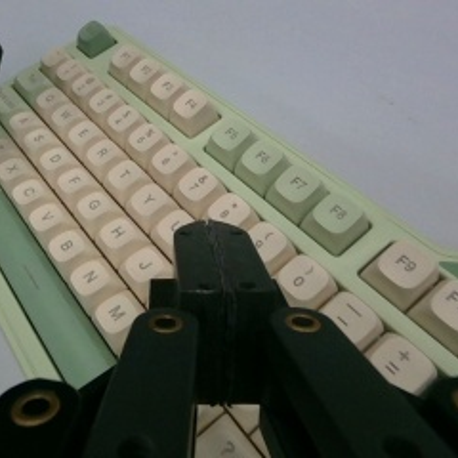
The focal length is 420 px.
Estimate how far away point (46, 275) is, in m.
0.16
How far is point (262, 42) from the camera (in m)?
0.28
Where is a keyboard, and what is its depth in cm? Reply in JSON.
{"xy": [100, 153], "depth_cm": 19.4}
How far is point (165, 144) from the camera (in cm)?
18.9
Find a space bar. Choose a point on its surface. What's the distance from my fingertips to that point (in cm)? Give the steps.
Where the fingertips would meet: pixel (203, 252), depth: about 11.2 cm
Space bar: pixel (77, 348), depth: about 14.4 cm
Forward = object depth - fingertip depth = 14.4 - 11.2 = 3.2 cm
Right of the fingertips: about -4.1 cm
Down from the fingertips: about 3.5 cm
Total distance = sqrt(forward^2 + right^2 + down^2) = sqrt(3.2^2 + (-4.1)^2 + 3.5^2) = 6.3 cm
